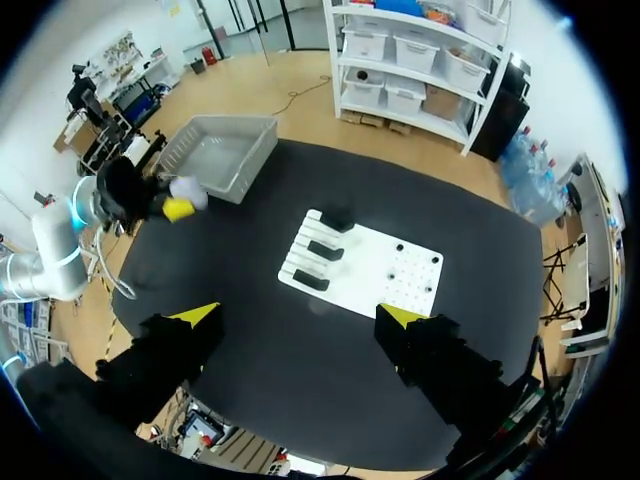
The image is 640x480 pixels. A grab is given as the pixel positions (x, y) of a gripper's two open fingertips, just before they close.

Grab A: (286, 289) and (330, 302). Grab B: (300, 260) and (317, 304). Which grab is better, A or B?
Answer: B

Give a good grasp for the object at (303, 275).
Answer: [[307, 293], [316, 272]]

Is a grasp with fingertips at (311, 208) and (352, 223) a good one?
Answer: No

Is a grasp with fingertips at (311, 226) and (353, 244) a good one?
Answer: No

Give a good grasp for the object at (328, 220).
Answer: [[332, 236], [341, 216]]

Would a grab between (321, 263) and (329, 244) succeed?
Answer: Yes

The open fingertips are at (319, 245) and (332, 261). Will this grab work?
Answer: No

